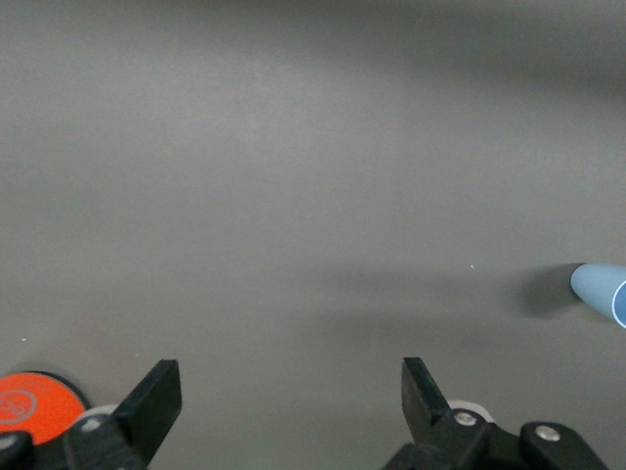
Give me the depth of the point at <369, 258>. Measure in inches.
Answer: 22.8in
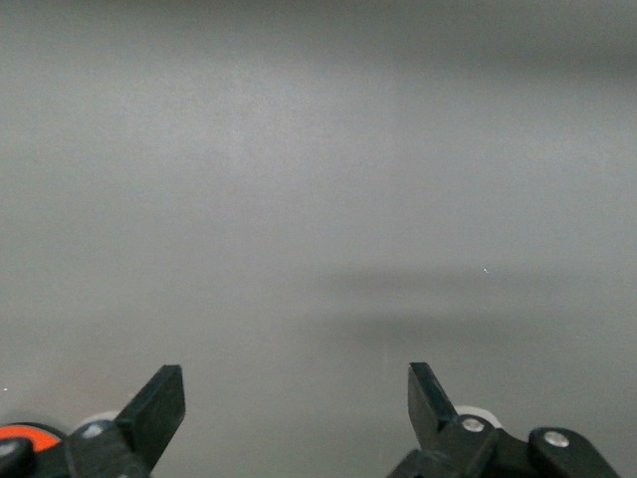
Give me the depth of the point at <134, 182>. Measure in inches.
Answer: 20.6in
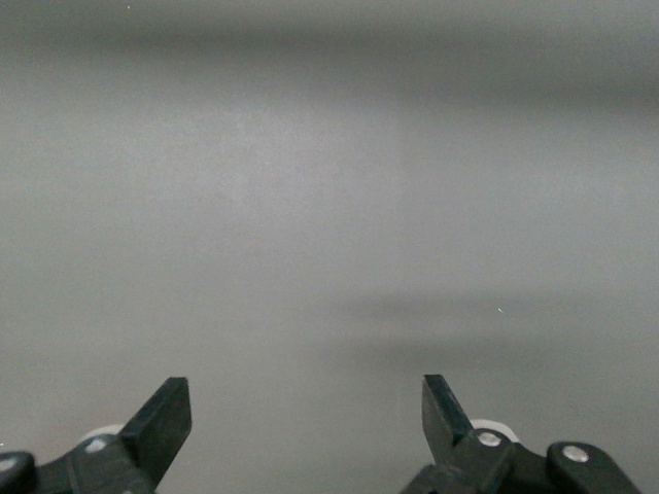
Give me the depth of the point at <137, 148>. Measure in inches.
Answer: 20.6in
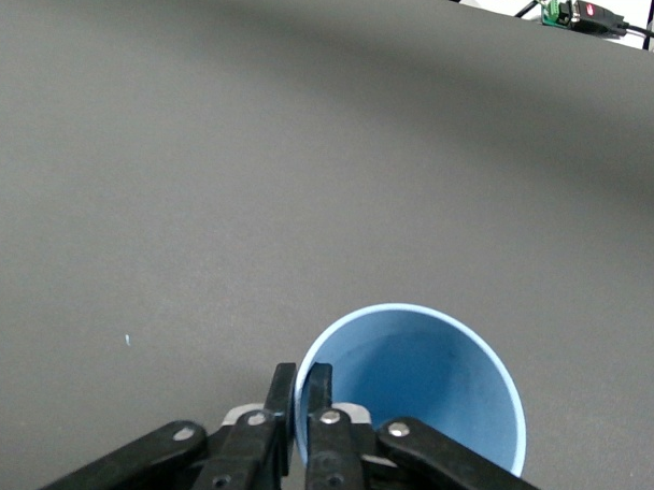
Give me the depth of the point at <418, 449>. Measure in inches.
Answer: 4.0in
